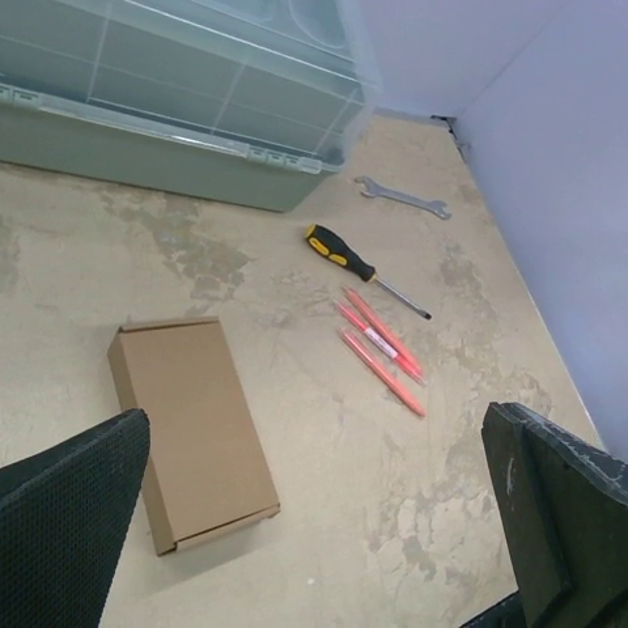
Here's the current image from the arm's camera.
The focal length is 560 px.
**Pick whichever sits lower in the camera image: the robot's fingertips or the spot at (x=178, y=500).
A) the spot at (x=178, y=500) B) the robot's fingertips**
A

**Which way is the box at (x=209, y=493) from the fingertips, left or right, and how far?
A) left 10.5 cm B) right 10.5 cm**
A

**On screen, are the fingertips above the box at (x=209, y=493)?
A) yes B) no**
A

